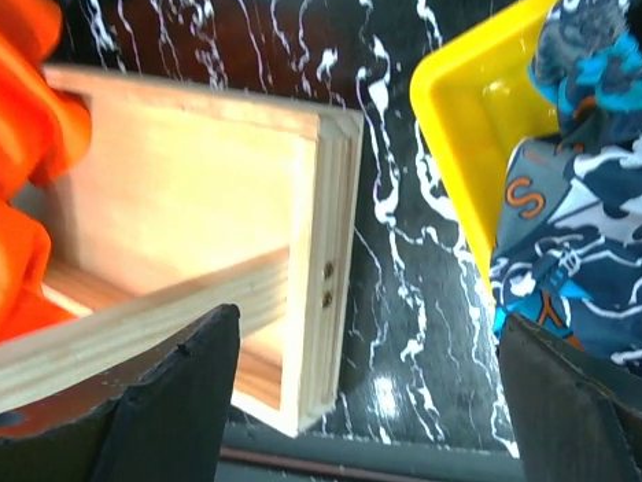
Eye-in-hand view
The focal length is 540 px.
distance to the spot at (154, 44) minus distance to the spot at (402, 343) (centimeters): 9.6
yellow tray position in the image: (454, 92)
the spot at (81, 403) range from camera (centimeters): 8.5
